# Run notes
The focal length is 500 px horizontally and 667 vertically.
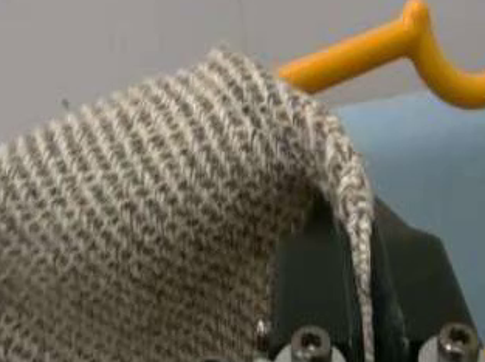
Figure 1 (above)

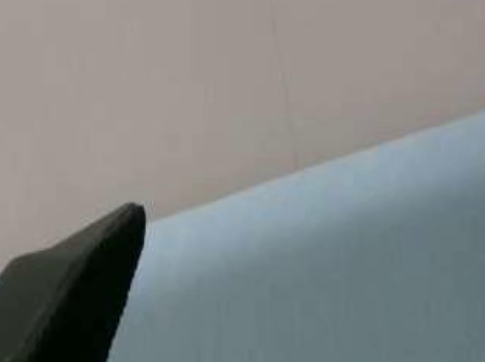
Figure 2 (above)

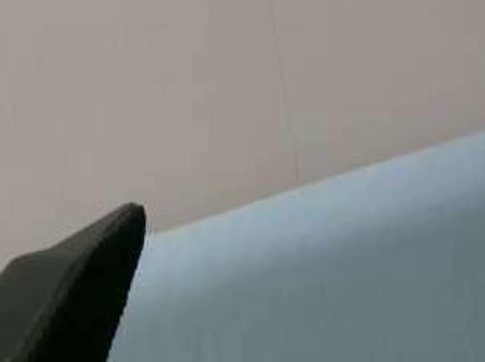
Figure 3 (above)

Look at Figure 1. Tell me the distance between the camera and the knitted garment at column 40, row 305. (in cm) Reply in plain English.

I'd estimate 14.6cm.

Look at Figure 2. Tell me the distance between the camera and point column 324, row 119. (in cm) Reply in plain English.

The depth is 61.1cm.

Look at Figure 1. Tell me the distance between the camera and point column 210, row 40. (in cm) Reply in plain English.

It's roughly 66.9cm from the lens.

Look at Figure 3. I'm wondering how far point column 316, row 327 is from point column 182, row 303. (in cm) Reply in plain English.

roughly 13.5cm

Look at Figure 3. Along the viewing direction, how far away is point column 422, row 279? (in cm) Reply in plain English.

Estimated at 49.2cm.

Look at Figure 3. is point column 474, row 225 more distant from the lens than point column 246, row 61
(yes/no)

no

